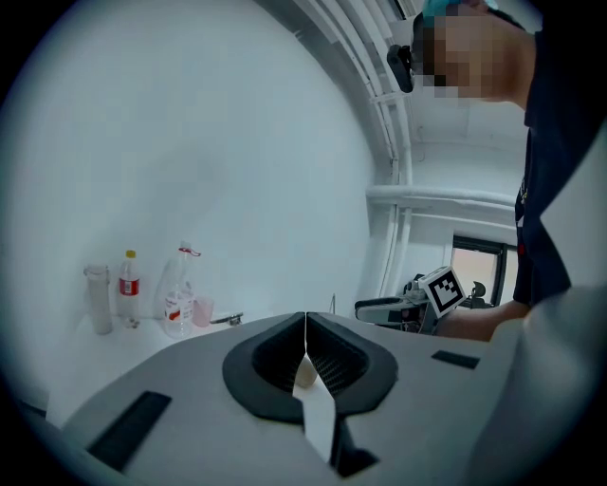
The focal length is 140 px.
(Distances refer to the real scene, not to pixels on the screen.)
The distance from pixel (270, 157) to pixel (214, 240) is 46 centimeters.
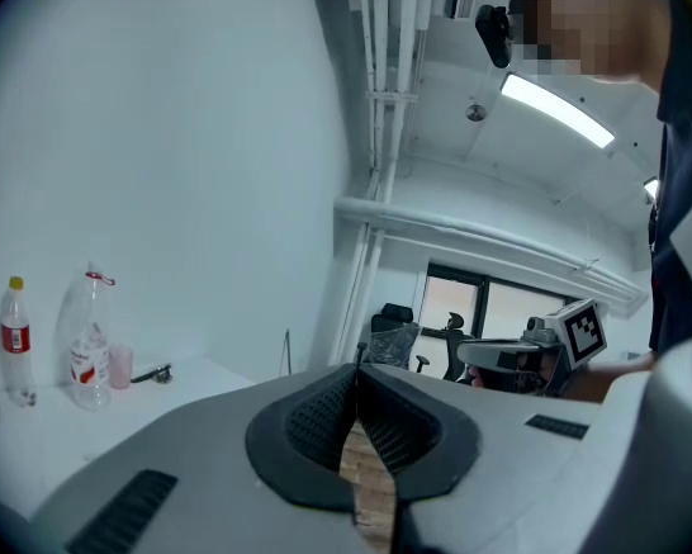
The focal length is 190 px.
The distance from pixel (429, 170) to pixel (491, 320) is 221 centimeters.
